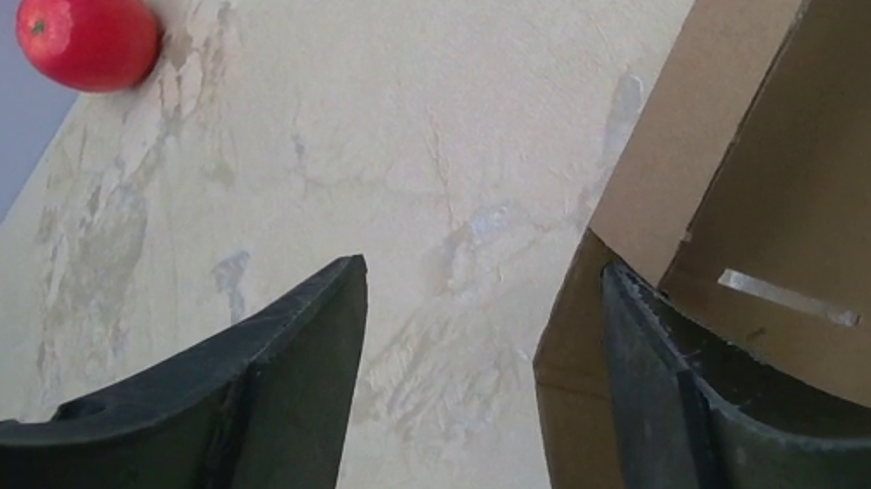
left shift needed to align gripper with the box at column 838, row 179? True or false?
=> false
If the gripper moves 0.07 m in the direction it points, is it still short of the box at column 838, row 179, or not? True or false?
=> false
